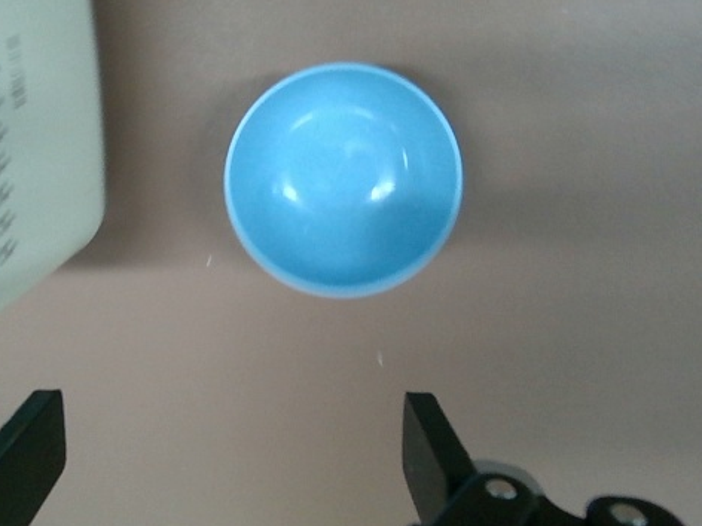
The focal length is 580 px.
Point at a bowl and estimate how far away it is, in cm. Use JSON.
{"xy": [345, 165], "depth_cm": 36.8}
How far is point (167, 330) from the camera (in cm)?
42.1
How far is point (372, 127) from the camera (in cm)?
35.5
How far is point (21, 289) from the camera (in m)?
0.293
